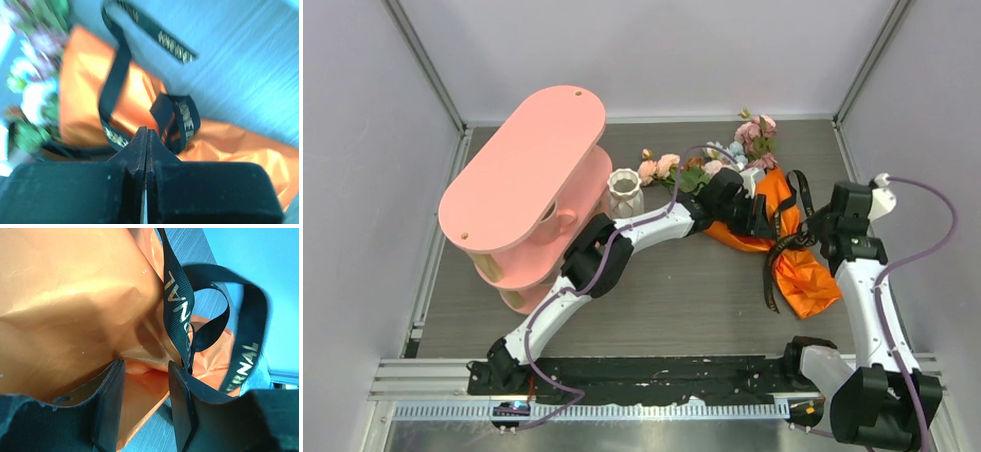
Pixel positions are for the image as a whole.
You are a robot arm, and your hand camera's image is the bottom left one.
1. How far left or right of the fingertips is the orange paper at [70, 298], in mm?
left 37 mm
